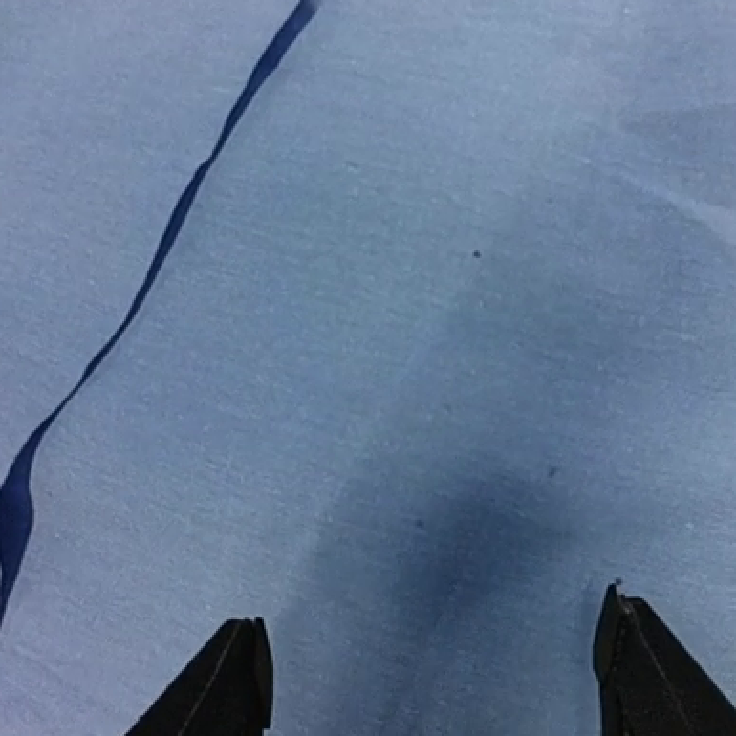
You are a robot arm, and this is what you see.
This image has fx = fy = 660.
Depth of the blue fabric at (x=568, y=283) from the viewer? 12.4cm
Across and up/down, how far is the blue fabric at (x=568, y=283) from where the TCP is pointing? Right 2.9cm, up 3.9cm
